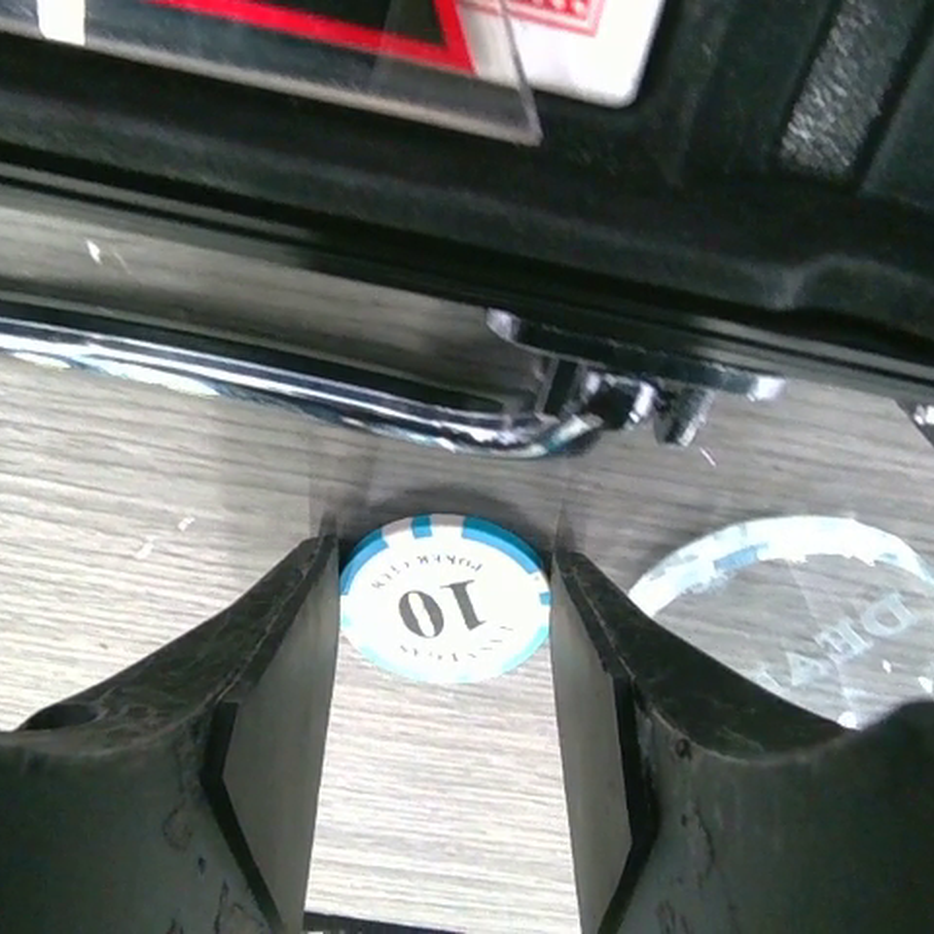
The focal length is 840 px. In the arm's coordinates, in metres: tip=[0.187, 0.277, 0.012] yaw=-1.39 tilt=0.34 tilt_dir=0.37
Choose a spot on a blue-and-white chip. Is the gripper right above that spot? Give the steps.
Blue-and-white chip: pixel (446, 602)
Spot straight below the gripper: (442, 564)
Error right in the image: about 0.001 m
Error up in the image: about -0.006 m
Image right, in the arm's axes = (cos(yaw), sin(yaw)) = (cos(-1.39), sin(-1.39)) = (0.180, -0.984)
Image up, in the arm's axes = (-sin(yaw), cos(yaw)) = (0.984, 0.180)
Move = error right * image right + error up * image up = 0.001 * (0.180, -0.984) + (-0.006) * (0.984, 0.180) = (-0.006, -0.002) m
New position = tip + move = (0.187, 0.277) + (-0.006, -0.002) = (0.181, 0.275) m
Length of the move = sqrt((-0.006)^2 + (-0.002)^2) = 0.006 m
Lined up (within 0.02 m)? 0.006 < 0.02, so yes
